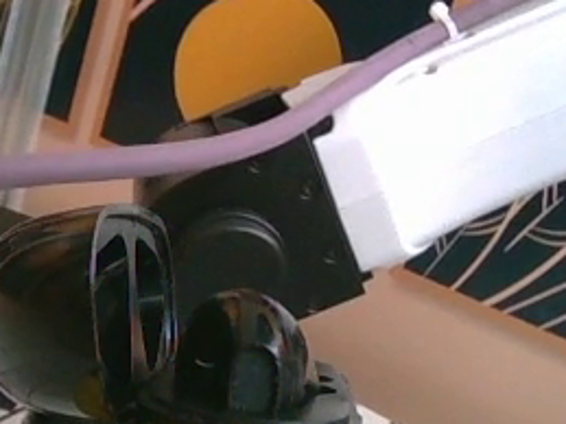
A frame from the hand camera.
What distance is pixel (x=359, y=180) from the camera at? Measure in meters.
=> approximately 0.261 meters
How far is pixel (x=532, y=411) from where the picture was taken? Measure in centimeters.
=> approximately 77.7 centimeters
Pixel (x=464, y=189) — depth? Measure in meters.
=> approximately 0.274 meters
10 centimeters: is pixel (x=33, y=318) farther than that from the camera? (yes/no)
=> no
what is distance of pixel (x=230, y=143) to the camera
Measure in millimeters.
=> approximately 243 millimeters
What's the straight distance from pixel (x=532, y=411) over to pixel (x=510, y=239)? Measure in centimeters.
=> approximately 15.4 centimeters
